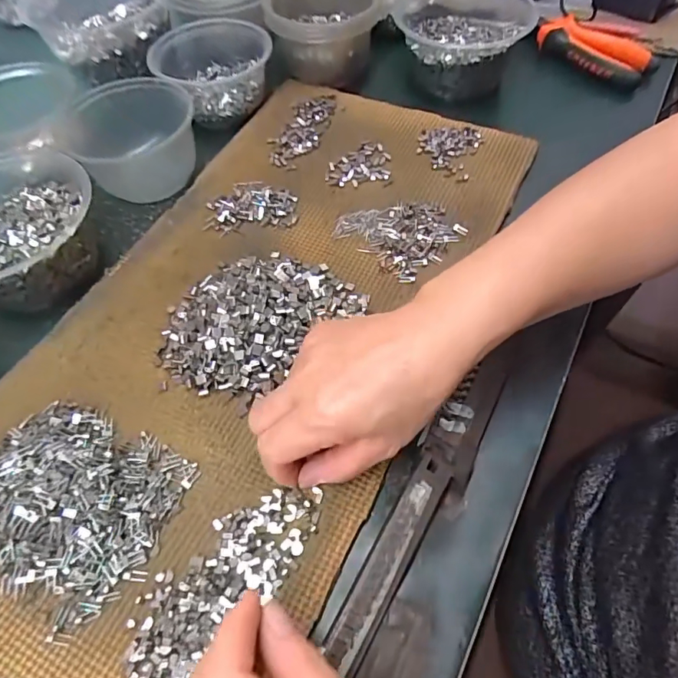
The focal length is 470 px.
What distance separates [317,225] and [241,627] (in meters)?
0.299

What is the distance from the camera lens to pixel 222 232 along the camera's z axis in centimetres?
39.9

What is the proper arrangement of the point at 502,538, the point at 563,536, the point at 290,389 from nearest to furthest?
1. the point at 290,389
2. the point at 502,538
3. the point at 563,536

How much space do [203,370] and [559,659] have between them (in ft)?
0.944

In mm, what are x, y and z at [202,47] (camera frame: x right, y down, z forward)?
(-147, -314, 527)

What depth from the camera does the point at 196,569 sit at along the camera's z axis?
25.5 cm

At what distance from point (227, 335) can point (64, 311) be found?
15.1 cm

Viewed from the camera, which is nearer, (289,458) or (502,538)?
(289,458)

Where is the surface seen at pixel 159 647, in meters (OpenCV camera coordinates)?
(-0.090, 0.155, 0.234)

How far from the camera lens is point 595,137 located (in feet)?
1.860

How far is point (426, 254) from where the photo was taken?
0.372 metres

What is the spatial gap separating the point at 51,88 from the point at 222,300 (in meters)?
0.311

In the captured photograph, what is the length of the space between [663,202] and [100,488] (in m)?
0.351

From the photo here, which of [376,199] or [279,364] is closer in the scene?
[279,364]

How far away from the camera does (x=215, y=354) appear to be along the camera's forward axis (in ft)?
1.050

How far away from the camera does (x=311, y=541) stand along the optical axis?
0.857ft

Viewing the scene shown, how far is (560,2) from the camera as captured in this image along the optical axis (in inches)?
21.82

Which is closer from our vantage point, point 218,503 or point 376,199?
point 218,503

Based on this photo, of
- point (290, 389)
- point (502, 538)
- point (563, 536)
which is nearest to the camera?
point (290, 389)

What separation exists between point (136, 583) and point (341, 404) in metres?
0.152

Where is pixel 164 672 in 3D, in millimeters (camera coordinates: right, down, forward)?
(-86, 164, 229)

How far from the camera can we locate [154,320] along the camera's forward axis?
35.6 centimetres

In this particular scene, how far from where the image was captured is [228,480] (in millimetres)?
285
